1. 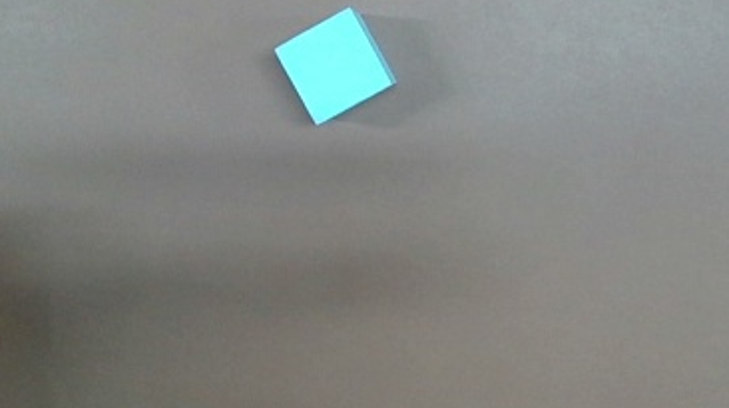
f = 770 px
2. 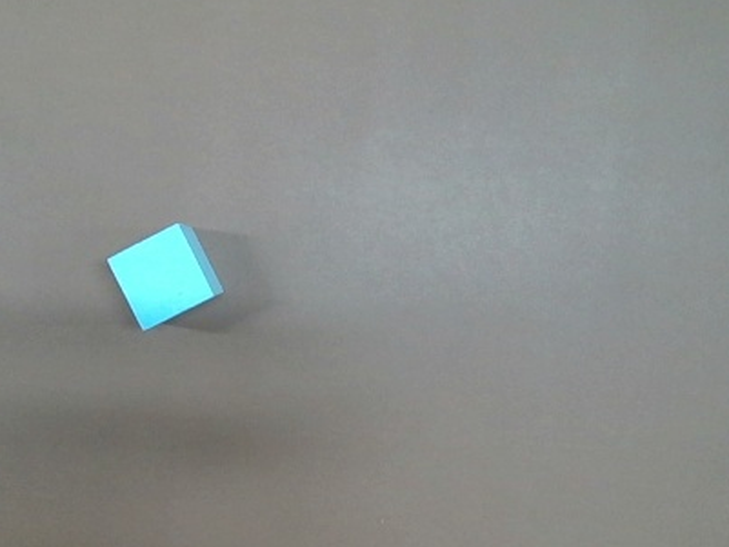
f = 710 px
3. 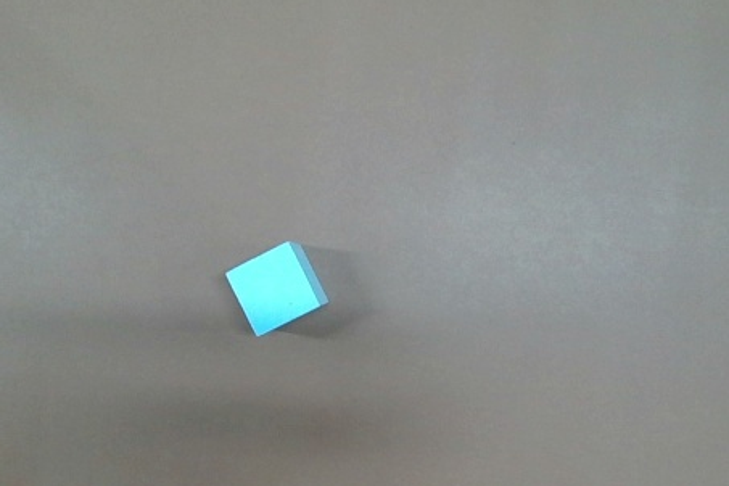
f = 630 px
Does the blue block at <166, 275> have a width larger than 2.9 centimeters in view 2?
yes
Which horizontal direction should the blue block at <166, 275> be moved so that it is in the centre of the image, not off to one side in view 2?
right
